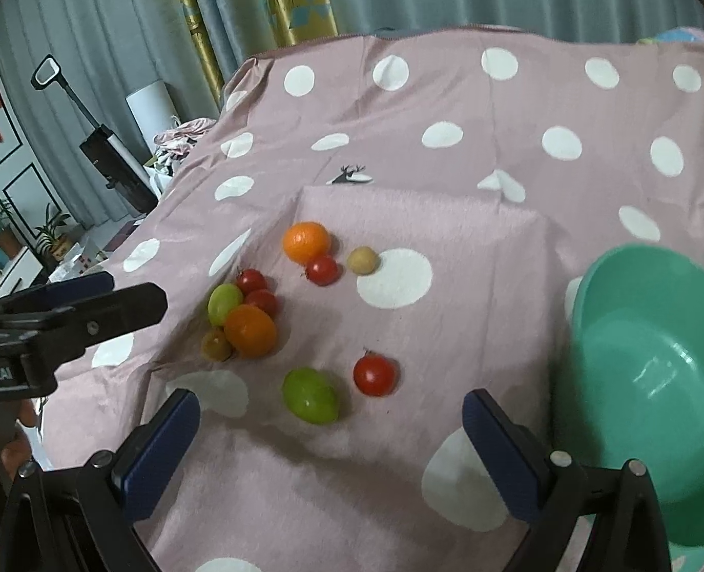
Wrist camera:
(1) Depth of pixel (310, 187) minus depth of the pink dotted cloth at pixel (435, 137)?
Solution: -3.6 in
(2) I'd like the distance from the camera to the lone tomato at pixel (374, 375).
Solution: 7.8 in
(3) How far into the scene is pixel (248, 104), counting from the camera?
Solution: 22.5 in
